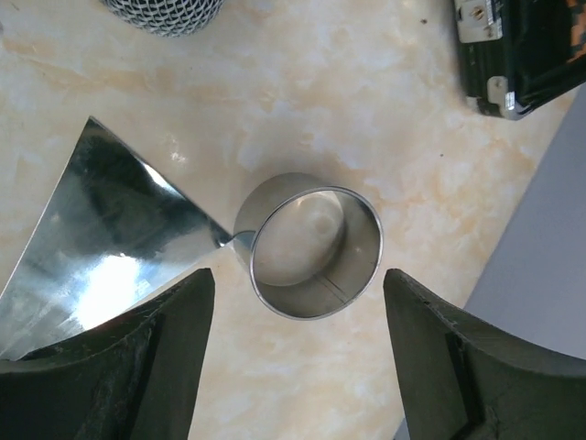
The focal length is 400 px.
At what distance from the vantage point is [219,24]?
17.2 cm

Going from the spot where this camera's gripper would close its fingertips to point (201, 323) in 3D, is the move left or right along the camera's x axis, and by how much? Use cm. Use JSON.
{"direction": "left", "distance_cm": 3.2}

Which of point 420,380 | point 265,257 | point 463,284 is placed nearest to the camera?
point 420,380

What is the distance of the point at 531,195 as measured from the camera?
12.10 inches

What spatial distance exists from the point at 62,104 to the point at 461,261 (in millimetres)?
259

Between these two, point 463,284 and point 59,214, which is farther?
point 463,284

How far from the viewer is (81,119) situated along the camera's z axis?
0.535ft

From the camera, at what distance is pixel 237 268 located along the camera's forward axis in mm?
213

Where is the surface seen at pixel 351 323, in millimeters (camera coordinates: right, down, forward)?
(38, 68, 258)

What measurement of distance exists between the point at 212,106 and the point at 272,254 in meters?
0.083

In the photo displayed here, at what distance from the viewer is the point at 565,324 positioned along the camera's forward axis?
294 mm

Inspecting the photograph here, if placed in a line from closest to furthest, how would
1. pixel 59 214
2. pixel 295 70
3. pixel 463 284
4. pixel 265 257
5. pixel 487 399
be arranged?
pixel 487 399 → pixel 59 214 → pixel 295 70 → pixel 265 257 → pixel 463 284

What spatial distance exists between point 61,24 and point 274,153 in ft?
0.328

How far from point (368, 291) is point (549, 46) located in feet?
0.567

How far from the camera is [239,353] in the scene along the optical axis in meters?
0.230

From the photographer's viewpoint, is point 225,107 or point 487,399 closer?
point 487,399

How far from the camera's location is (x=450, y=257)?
277 mm

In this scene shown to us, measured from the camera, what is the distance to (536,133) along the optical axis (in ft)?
0.893

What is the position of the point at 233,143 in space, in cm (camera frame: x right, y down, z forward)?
(-2.8, -3.6, 19.1)

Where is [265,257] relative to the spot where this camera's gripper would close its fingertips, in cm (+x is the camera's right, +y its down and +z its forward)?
(-1.7, -0.1, 6.8)

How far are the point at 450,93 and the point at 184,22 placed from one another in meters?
0.162

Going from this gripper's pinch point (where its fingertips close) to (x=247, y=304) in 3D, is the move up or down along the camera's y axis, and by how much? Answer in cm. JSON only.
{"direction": "down", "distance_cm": 2.6}

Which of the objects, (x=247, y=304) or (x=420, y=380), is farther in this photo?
(x=247, y=304)

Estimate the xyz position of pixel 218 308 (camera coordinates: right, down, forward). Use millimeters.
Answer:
(-40, 48, 215)

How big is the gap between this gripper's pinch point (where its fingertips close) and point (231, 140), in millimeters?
78

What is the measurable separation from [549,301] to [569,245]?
0.048 m

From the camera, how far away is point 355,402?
0.284m
